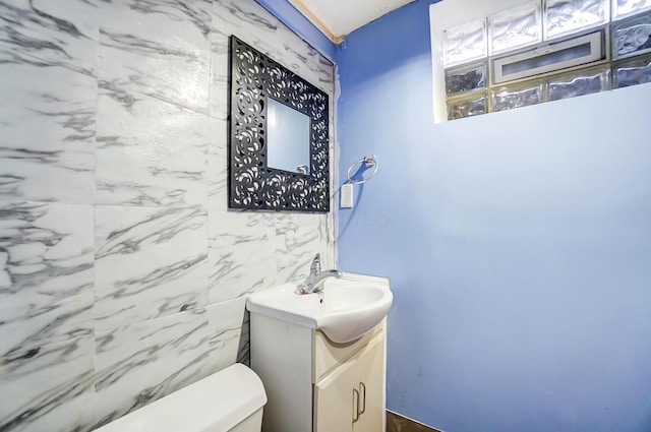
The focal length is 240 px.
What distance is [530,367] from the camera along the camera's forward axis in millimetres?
1017

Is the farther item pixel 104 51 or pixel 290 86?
pixel 290 86

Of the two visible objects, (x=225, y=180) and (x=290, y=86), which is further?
(x=290, y=86)

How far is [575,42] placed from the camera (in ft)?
3.43

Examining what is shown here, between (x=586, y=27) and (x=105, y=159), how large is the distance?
187 cm

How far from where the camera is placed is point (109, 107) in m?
0.66

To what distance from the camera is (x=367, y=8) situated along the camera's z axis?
1317 mm

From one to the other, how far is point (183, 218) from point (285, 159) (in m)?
0.55

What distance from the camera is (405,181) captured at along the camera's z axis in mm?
1320

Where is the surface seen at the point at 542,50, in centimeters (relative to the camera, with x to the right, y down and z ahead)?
(99, -76, 111)

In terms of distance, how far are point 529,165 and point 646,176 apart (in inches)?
12.8

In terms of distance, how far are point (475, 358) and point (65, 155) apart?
166 cm

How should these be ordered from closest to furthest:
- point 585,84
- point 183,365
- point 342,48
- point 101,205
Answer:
1. point 101,205
2. point 183,365
3. point 585,84
4. point 342,48

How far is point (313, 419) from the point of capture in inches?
31.4

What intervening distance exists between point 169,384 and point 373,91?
1623 mm

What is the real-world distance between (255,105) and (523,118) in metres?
1.15

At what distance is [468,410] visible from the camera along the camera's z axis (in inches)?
44.7

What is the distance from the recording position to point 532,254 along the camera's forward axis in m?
1.02

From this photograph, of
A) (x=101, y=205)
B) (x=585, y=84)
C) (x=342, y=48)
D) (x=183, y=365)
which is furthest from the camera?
(x=342, y=48)

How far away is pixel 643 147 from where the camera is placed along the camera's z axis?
852 mm

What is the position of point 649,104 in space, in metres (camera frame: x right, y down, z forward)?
(1.13, -0.39, 0.84)

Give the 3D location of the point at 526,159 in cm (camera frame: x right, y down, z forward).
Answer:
(86, -24, 103)
